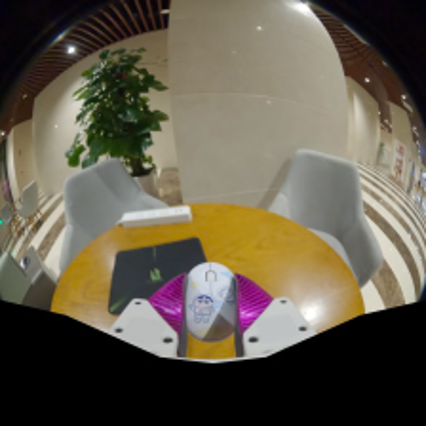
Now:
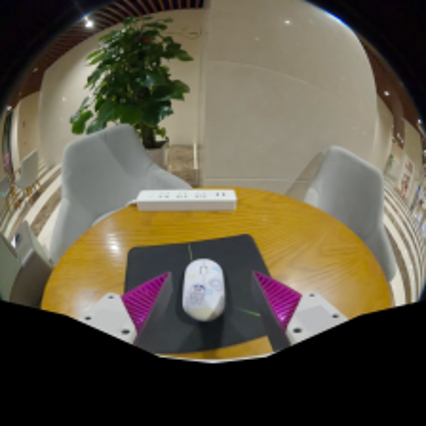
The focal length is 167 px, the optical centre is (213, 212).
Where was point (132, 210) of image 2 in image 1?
[119, 228]
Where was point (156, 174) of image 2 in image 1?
[143, 198]
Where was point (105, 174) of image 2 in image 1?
[101, 202]
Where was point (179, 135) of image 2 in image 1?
[168, 159]
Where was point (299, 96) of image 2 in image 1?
[257, 110]
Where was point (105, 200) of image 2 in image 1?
[103, 225]
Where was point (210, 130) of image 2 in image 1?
[181, 157]
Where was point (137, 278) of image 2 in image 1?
[121, 270]
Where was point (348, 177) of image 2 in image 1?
[318, 177]
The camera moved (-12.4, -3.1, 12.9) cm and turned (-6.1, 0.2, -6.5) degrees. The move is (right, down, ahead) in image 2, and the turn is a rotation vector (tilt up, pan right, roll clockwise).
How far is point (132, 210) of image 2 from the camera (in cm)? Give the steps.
In image 1: (119, 228)
Lens distortion: too large to triangulate
Depth by eye ≈ 38.4 cm
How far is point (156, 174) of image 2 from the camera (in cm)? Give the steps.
In image 1: (143, 198)
Lens distortion: too large to triangulate
Depth by eye ≈ 81.7 cm
